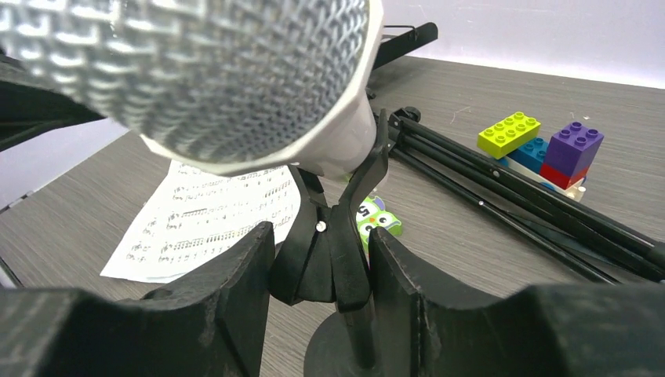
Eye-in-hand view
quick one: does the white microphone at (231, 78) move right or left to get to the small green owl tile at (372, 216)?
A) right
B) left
A
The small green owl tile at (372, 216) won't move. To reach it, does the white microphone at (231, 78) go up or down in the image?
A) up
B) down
B
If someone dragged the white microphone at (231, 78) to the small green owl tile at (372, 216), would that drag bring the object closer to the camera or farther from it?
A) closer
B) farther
B
